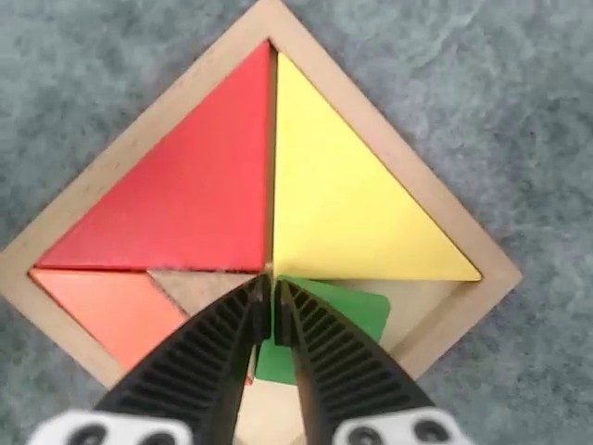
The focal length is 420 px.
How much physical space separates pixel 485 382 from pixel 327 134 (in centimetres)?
10.5

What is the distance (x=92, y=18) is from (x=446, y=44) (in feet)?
0.36

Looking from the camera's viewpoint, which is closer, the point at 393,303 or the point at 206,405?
the point at 206,405

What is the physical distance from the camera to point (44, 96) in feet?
0.42

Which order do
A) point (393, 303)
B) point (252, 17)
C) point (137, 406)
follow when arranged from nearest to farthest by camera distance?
point (137, 406) < point (252, 17) < point (393, 303)

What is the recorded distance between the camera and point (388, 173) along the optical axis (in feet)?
0.42

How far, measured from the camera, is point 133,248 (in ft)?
0.41

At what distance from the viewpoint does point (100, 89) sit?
12.9 centimetres

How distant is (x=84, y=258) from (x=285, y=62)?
3.26 inches

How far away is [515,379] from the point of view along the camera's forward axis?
0.496 feet

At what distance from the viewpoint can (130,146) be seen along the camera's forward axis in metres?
0.12

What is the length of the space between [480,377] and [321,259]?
0.07 m

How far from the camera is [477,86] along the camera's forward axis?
139mm

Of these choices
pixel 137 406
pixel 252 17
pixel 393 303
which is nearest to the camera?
pixel 137 406

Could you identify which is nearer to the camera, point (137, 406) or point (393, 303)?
point (137, 406)

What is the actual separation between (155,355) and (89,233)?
5.2 centimetres

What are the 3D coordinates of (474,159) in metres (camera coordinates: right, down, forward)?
(0.057, -0.021, 0.142)

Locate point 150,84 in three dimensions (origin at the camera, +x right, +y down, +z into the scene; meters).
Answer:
(-0.048, -0.043, 0.131)

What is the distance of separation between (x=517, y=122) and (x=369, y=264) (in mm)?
70

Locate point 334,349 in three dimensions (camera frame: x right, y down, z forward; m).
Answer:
(0.007, 0.030, 0.099)

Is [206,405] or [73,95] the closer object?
[206,405]

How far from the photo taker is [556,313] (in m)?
0.15

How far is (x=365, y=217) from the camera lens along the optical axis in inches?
5.13
